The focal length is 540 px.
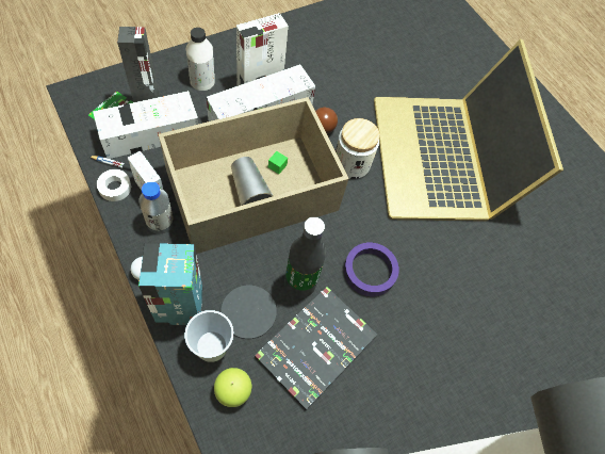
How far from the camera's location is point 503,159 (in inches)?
42.85

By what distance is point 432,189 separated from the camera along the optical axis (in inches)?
44.24

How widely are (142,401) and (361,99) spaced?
105.6cm

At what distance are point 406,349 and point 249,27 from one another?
0.68 meters

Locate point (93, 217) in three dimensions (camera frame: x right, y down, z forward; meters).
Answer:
(-0.712, -0.031, 1.827)

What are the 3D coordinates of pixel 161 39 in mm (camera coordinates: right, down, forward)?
(-586, -776, 2229)

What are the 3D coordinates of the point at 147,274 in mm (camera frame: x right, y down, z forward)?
(-229, 70, 794)

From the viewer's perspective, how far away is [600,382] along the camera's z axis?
362mm

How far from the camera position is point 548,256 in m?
1.09

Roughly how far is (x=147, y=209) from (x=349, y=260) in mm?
381

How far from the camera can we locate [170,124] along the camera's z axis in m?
1.07

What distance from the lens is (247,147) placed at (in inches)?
44.25

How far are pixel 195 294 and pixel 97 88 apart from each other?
591mm

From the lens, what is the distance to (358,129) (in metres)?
1.06

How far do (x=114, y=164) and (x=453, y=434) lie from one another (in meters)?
0.81

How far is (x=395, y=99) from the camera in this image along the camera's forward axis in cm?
122.8

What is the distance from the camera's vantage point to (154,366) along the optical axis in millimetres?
1622

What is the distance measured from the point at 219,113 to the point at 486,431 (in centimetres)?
76.4
